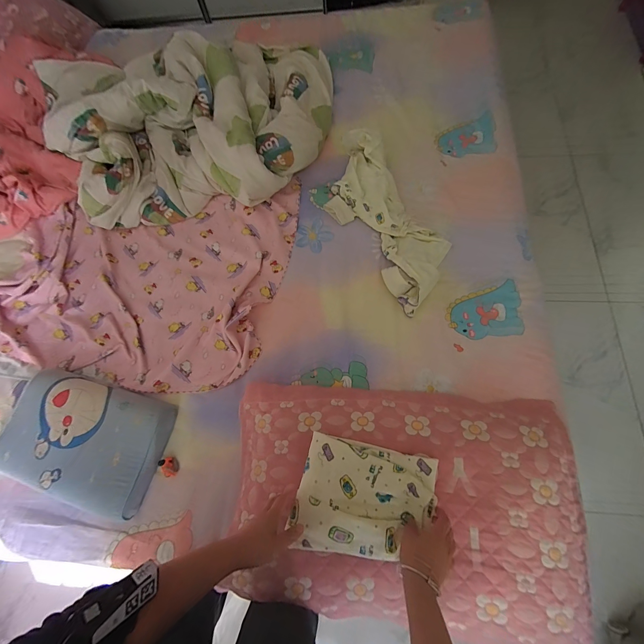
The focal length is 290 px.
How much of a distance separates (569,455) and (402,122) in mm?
1075

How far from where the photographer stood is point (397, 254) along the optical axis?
2.663 feet

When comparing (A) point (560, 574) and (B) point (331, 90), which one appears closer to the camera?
(A) point (560, 574)

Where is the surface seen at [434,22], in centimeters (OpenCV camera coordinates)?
(43.3, -115.6, 112.2)

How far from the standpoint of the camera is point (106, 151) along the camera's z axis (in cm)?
91.6

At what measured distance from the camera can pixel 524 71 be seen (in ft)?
5.41

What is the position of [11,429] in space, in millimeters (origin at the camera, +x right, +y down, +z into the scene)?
(-780, 270, 732)

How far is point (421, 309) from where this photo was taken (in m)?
0.80

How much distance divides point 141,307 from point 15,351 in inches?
14.93

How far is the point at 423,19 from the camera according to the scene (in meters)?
1.14

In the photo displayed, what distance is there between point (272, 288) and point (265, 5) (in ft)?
6.94

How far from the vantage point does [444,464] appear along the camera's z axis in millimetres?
601

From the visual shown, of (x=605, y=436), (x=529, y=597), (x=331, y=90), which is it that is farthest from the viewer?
(x=605, y=436)

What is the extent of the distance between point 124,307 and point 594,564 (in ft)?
6.05

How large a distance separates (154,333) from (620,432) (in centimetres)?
172.5

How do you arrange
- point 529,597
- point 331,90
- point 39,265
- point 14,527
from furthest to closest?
point 331,90, point 39,265, point 14,527, point 529,597

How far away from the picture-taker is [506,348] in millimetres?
733

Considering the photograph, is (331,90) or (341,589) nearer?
(341,589)

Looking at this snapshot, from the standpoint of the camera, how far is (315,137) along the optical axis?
0.93 meters

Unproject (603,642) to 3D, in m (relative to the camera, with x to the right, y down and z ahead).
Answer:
(0.885, 1.007, 0.914)

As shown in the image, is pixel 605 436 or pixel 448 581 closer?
pixel 448 581

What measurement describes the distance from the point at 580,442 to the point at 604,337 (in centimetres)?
45.1

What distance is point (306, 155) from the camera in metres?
0.92
